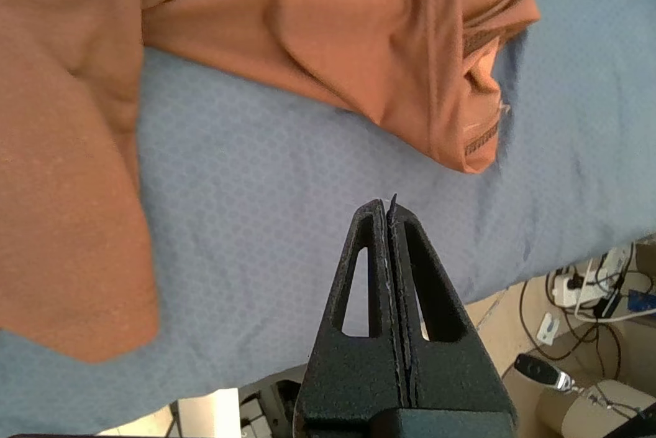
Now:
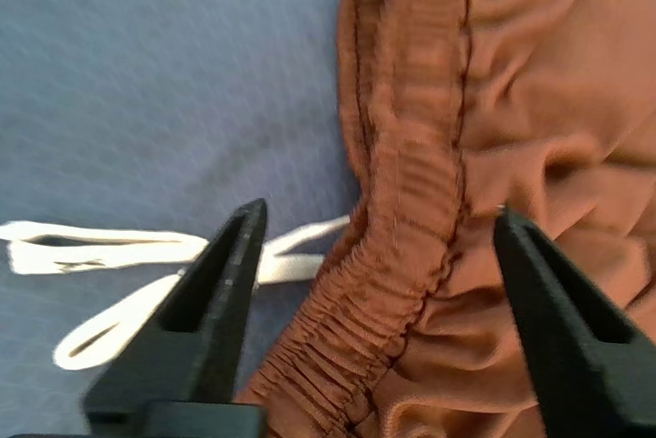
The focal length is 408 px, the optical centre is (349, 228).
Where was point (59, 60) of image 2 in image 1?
out of view
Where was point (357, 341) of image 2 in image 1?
out of view
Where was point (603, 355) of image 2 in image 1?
on the gripper
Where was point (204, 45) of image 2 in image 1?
out of view
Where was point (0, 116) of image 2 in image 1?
out of view
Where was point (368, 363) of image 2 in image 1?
out of view
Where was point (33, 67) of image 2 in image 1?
out of view
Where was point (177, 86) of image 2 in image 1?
out of view
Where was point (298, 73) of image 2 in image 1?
out of view
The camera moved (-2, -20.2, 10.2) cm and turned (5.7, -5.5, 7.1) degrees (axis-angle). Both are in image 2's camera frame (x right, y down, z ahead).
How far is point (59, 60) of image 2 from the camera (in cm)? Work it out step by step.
Same point in image 1: out of view, so can't triangulate
Estimated depth: about 14.1 cm
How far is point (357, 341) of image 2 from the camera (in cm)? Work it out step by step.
Same point in image 1: out of view, so can't triangulate
Estimated depth: about 15.5 cm
